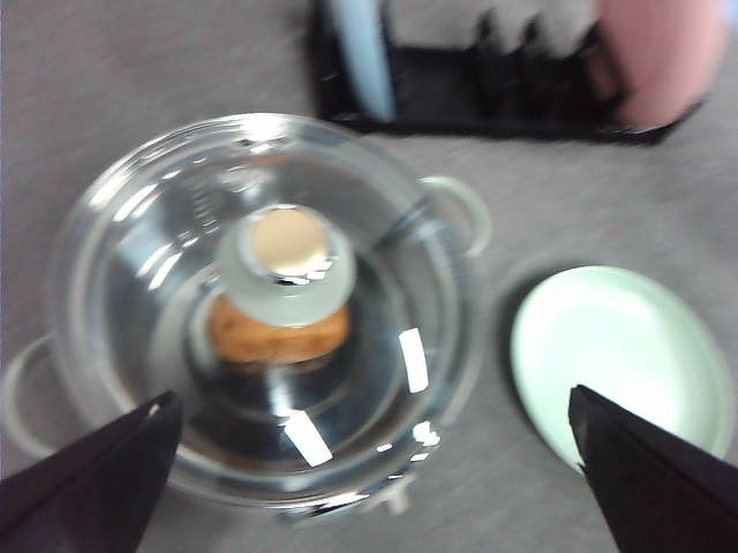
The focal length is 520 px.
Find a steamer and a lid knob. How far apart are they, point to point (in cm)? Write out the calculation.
Steamer: pixel (126, 287), depth: about 32.2 cm
Lid knob: pixel (285, 265), depth: about 25.4 cm
Gap across the image: about 11.0 cm
Depth gap = 32.2 - 25.4 = 6.8 cm
Distance = sqrt(gap across the image^2 + depth gap^2) = sqrt(11.0^2 + 6.8^2) = 12.9 cm
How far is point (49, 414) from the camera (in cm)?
38.3
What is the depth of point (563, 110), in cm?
59.9
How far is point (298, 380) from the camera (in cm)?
39.5
